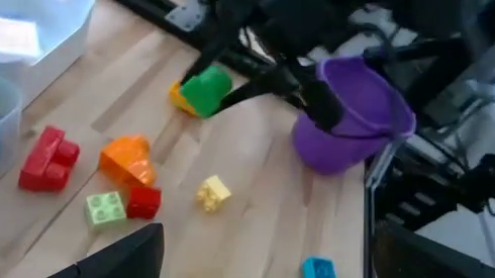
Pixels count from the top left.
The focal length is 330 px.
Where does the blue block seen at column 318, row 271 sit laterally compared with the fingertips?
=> 8.5 centimetres right
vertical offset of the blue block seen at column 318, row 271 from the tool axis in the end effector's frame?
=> 18.0 centimetres down
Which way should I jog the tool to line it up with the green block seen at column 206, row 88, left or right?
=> Left
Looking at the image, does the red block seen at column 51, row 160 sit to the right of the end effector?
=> No
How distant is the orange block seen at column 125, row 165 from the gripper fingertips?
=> About 27.6 centimetres
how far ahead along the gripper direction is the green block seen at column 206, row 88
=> About 17.1 centimetres
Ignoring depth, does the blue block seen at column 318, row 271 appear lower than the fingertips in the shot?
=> Yes
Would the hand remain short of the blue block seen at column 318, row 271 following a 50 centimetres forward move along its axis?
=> No
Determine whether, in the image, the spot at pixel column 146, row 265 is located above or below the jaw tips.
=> Below
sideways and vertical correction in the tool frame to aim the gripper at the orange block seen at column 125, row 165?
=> 13.1 centimetres left and 5.2 centimetres down
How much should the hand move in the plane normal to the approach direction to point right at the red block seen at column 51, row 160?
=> 19.5 centimetres left and 3.8 centimetres down
